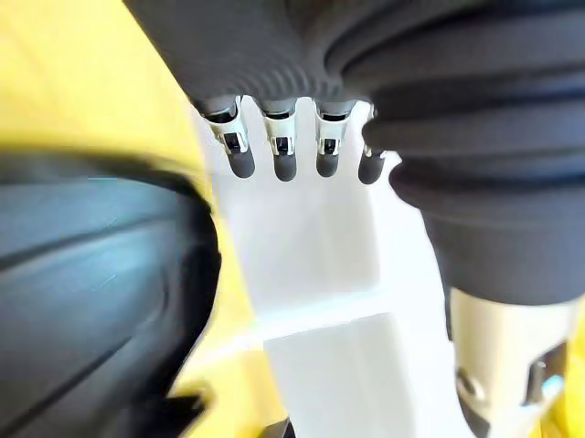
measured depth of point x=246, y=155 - 16.7 centimeters.
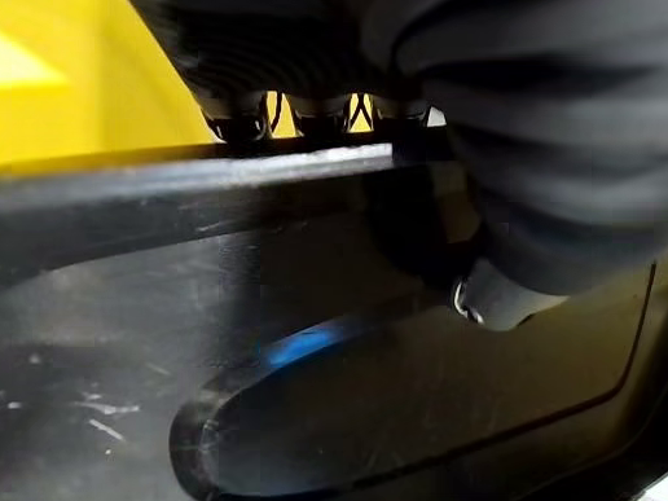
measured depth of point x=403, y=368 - 13.5 centimeters.
